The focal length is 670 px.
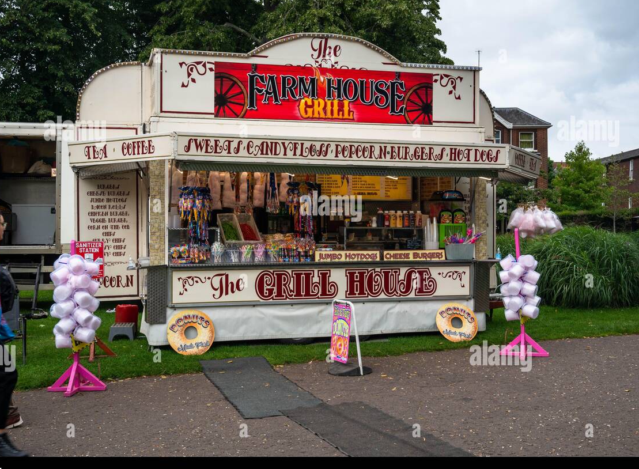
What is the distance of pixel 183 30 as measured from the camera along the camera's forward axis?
23.5m

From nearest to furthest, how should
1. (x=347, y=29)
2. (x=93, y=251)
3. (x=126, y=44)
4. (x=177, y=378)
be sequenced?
(x=177, y=378) < (x=93, y=251) < (x=347, y=29) < (x=126, y=44)

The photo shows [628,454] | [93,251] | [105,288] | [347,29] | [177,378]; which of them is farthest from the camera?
[347,29]

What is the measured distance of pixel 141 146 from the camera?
9965mm

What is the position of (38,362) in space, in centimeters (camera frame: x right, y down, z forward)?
(-385, 175, 928)

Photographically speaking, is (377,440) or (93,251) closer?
(377,440)

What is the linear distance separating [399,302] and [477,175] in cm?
246

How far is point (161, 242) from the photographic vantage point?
403 inches

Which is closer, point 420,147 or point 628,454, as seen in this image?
point 628,454

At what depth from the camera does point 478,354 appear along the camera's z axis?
32.5 ft

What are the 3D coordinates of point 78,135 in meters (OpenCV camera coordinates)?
(-4.20, -1.73, 11.80)

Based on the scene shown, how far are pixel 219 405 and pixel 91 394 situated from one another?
1680 millimetres

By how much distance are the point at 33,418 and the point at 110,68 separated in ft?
22.8

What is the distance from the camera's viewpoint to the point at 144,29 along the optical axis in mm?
27312

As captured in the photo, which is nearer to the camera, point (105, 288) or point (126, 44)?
point (105, 288)

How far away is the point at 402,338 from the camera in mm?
10880

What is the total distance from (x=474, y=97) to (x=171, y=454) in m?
8.46

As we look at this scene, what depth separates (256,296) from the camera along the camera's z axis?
34.1 ft

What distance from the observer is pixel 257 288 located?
10394mm

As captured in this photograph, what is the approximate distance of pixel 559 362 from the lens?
30.9 feet

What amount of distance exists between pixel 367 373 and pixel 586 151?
39902 millimetres

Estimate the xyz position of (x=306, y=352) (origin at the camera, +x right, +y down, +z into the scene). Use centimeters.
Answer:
(-19, 174, 989)
